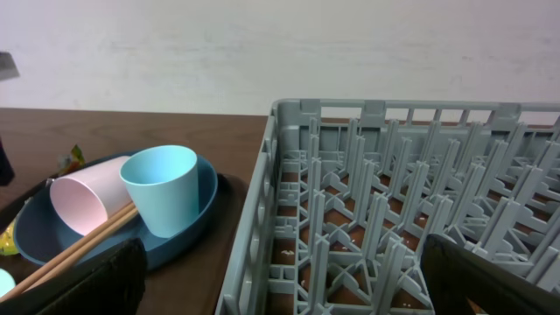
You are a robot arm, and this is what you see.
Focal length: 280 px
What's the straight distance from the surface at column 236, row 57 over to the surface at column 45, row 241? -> 43 centimeters
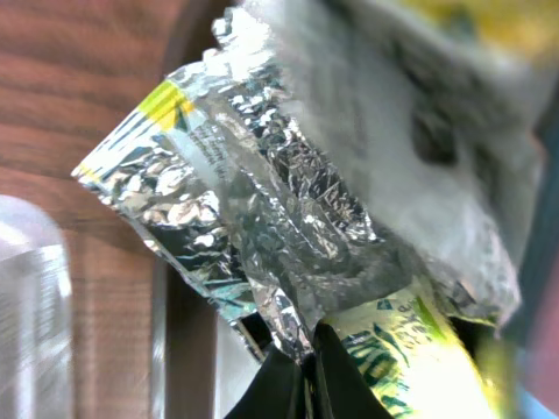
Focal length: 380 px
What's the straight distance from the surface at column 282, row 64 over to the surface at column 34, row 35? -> 7 centimeters
